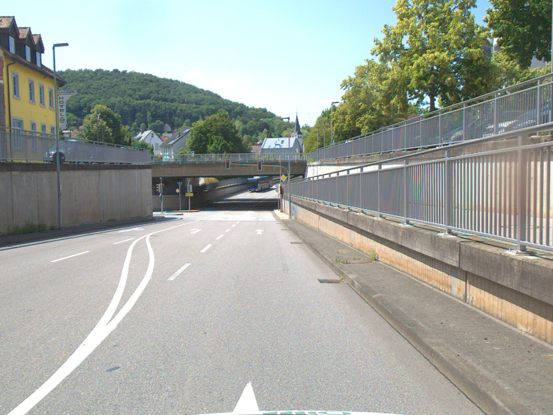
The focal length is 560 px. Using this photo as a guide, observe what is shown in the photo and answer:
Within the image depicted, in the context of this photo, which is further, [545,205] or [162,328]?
[162,328]

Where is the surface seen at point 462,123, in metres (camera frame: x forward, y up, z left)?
(17.87, 2.57, -5.95)

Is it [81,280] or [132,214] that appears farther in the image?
[132,214]

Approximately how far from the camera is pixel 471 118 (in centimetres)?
1708

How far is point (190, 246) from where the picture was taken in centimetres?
1878

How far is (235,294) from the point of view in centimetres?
926

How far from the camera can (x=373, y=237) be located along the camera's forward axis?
14033 millimetres

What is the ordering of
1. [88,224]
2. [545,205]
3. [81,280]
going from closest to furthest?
1. [545,205]
2. [81,280]
3. [88,224]

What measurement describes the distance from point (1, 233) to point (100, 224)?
11334mm

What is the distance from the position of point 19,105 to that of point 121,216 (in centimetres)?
1183

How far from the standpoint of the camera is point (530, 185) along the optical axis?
6.03 metres

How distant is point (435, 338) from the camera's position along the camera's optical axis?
581 cm

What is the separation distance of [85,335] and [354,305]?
394 cm

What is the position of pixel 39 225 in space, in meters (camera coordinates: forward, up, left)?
(24.60, -0.76, 10.44)

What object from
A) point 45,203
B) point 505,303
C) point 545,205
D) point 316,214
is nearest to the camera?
point 545,205

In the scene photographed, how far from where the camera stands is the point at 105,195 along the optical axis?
35.2 m

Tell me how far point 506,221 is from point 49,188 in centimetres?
2348

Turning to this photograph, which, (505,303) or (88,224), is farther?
(88,224)

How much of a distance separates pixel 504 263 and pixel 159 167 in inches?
3001

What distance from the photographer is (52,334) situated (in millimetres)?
6517

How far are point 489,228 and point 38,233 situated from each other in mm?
20851

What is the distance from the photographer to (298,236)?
81.1 ft

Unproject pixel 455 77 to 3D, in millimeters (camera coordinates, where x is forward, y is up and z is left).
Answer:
(27966, 6206, -8968)
